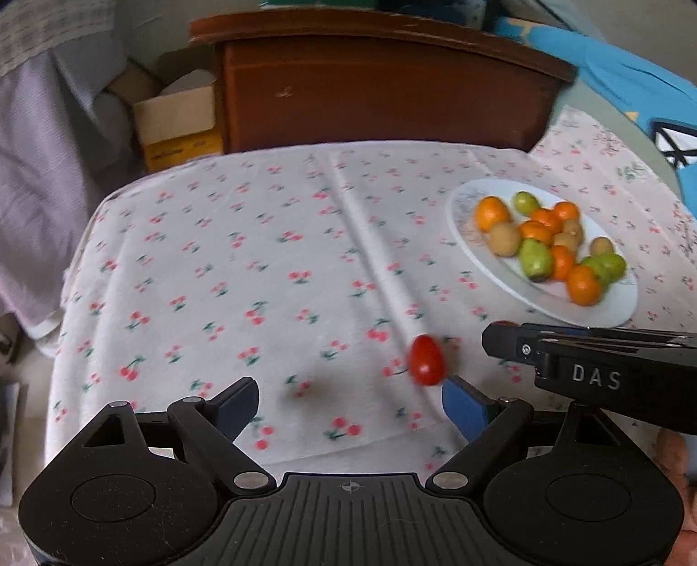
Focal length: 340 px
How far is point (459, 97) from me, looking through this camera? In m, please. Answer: 0.358 m
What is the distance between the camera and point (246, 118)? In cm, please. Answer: 32.7 cm
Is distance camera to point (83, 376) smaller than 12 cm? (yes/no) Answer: no
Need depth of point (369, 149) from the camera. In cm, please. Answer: 36.9 cm
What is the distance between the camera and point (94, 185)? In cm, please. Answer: 36.4 cm
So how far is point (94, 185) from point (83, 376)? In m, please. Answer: 0.344 m
